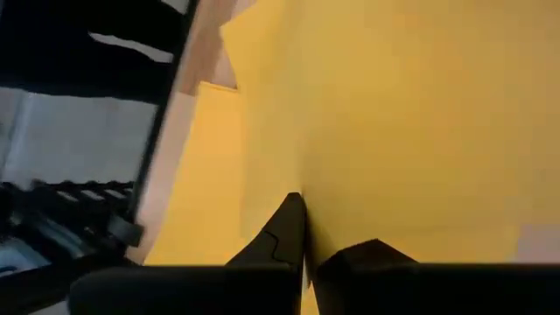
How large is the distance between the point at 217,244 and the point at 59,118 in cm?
176.1

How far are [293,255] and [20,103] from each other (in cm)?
234.3

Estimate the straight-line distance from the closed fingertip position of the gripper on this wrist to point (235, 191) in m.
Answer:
0.202

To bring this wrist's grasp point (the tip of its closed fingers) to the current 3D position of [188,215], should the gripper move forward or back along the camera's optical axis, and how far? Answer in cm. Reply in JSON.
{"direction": "forward", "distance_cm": 21.3}

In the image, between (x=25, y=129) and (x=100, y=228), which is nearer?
(x=100, y=228)

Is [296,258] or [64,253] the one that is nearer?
[296,258]

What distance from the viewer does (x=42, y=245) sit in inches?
14.39

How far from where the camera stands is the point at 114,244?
13.66 inches

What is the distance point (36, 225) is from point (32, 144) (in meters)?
1.699

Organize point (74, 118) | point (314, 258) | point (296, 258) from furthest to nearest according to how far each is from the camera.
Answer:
1. point (74, 118)
2. point (314, 258)
3. point (296, 258)

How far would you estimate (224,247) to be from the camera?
11.91 inches

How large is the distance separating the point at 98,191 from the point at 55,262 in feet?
0.662

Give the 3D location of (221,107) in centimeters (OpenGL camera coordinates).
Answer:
(-6.5, 5.6, -31.4)

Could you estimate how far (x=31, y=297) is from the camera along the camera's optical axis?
0.851 ft

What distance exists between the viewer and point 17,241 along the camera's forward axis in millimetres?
384

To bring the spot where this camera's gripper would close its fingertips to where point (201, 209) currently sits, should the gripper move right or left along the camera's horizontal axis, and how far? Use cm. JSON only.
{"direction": "left", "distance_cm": 9.8}

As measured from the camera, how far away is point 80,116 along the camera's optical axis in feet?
4.956

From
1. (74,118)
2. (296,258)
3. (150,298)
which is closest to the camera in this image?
(150,298)

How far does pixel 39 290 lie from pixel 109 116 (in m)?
1.360

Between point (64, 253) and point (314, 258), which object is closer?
point (314, 258)

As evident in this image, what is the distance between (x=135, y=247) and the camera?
0.343 metres

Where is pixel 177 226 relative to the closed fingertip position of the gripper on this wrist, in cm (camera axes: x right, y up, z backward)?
(-12.9, -5.9, -21.7)

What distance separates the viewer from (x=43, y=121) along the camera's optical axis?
64.41 inches

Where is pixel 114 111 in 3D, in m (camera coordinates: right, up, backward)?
(-0.829, 0.233, -1.414)

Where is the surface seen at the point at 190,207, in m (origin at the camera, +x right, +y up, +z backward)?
(-0.102, -0.056, -0.322)

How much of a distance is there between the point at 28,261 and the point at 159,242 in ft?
0.635

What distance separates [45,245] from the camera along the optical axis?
364 millimetres
